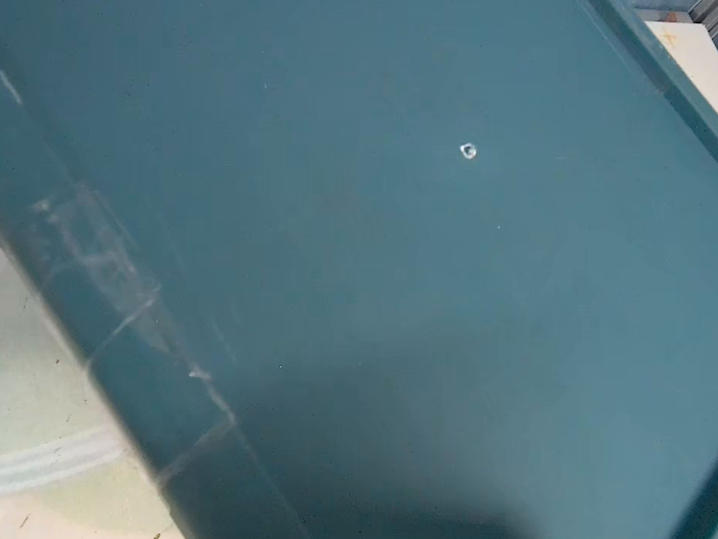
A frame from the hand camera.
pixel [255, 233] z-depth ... 10.4 cm
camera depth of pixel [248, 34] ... 12.3 cm
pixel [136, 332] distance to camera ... 8.8 cm
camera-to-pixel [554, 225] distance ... 12.9 cm
